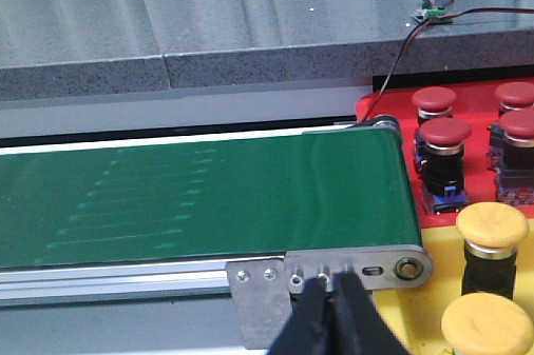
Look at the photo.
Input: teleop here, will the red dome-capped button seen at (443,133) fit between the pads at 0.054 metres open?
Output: Yes.
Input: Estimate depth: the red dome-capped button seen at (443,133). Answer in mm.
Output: ~384 millimetres.
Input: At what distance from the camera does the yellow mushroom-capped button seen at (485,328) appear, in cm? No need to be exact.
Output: ~22 centimetres.
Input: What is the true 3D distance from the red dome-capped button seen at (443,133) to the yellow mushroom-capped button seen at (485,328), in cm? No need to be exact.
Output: ~19 centimetres.
